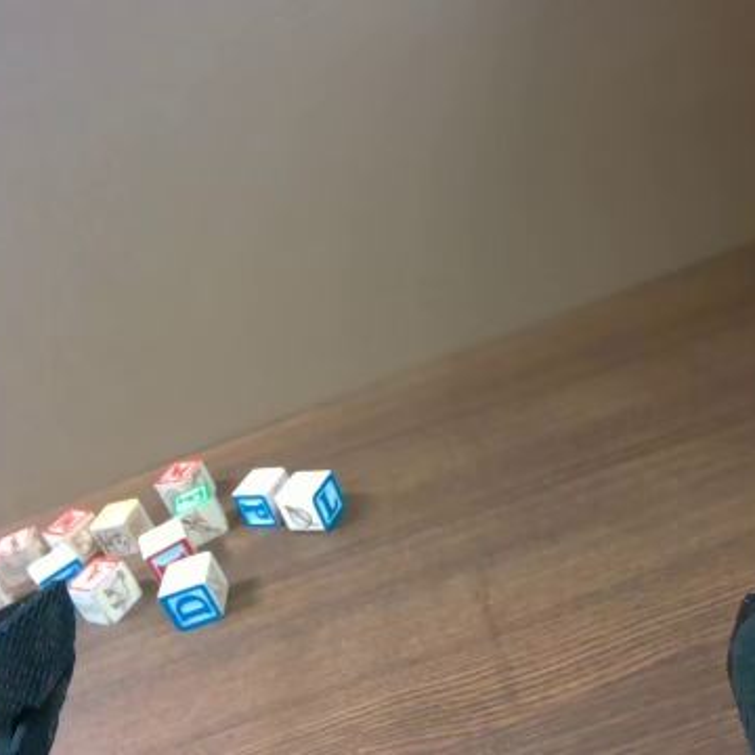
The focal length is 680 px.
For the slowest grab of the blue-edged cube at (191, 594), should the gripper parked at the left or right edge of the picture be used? right
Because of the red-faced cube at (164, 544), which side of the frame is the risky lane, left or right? left
